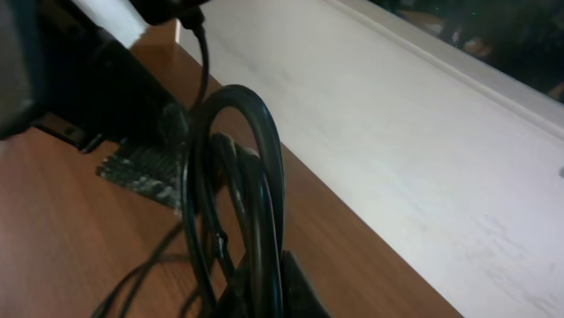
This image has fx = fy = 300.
**Question:** I need to know which of the spot at pixel (412, 294) and the spot at pixel (440, 70) is farther from the camera.
**Answer:** the spot at pixel (412, 294)

**Question:** I need the actual distance from the spot at pixel (65, 135) to the spot at pixel (170, 98), not the on-screen one.
**Answer:** 2.5 inches

**Question:** Find which of the spot at pixel (65, 135) and the spot at pixel (130, 244) lies farther from the camera.
**Answer:** the spot at pixel (130, 244)

**Question:** How far does the spot at pixel (292, 81) sit from the spot at pixel (412, 294)?
**Answer:** 21.0 inches

